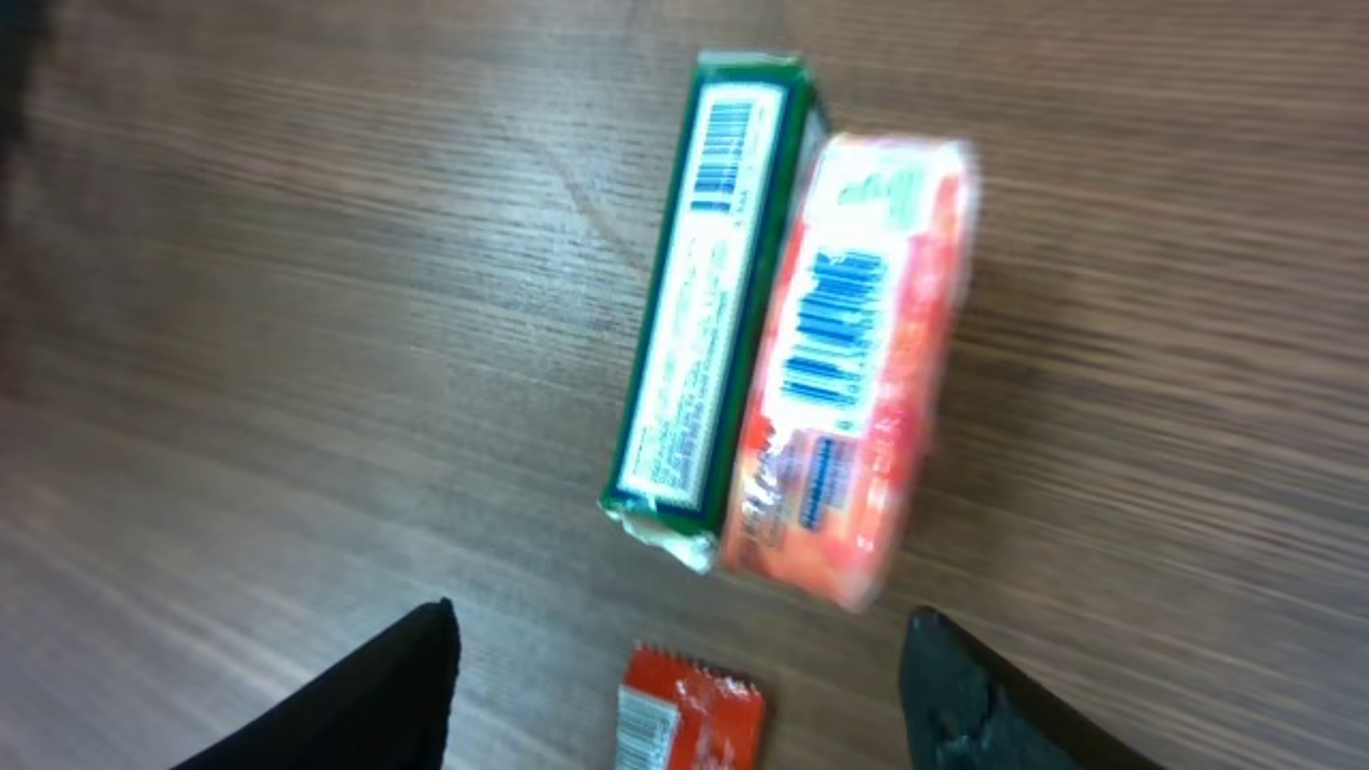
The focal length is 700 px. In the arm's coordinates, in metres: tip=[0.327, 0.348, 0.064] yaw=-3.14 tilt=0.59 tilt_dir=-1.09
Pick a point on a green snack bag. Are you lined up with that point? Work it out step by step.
Green snack bag: pixel (754, 135)
Where the gripper would land: (769, 558)
Error right in the image ≈ 0.004 m
Error up in the image ≈ 0.086 m
Image right, in the arm's axes = (cos(yaw), sin(yaw)) = (cos(-3.14), sin(-3.14)) = (-1.000, -0.002)
Image up, in the arm's axes = (-sin(yaw), cos(yaw)) = (0.002, -1.000)
Move = error right * image right + error up * image up = 0.004 * (-1.000, -0.002) + 0.086 * (0.002, -1.000) = (-0.004, -0.086) m
Target = tip + move = (0.327, 0.348) + (-0.004, -0.086) = (0.323, 0.262) m
Length of the move = sqrt((-0.004)^2 + (-0.086)^2) = 0.086 m
Lined up (within 0.02 m)? 0.086 >= 0.02, so no
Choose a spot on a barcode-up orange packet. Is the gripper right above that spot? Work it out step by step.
Barcode-up orange packet: pixel (871, 279)
Where the gripper would land: (769, 558)
Error right in the image ≈ 0.026 m
Error up in the image ≈ 0.052 m
Image right, in the arm's axes = (cos(yaw), sin(yaw)) = (cos(-3.14), sin(-3.14)) = (-1.000, -0.002)
Image up, in the arm's axes = (-sin(yaw), cos(yaw)) = (0.002, -1.000)
Move = error right * image right + error up * image up = 0.026 * (-1.000, -0.002) + 0.052 * (0.002, -1.000) = (-0.026, -0.052) m
Target = tip + move = (0.327, 0.348) + (-0.026, -0.052) = (0.301, 0.296) m
Length of the move = sqrt((-0.026)^2 + (-0.052)^2) = 0.058 m
Lined up (within 0.02 m)? 0.058 >= 0.02, so no
